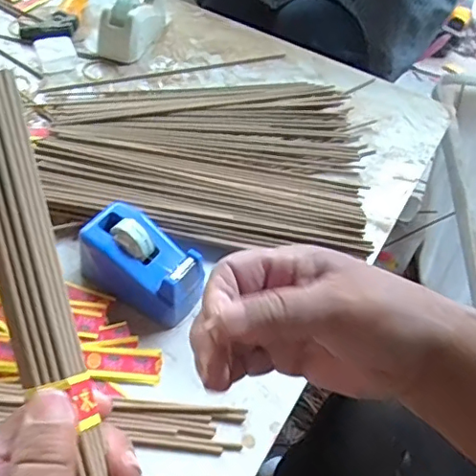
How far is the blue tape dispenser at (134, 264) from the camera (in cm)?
44.6
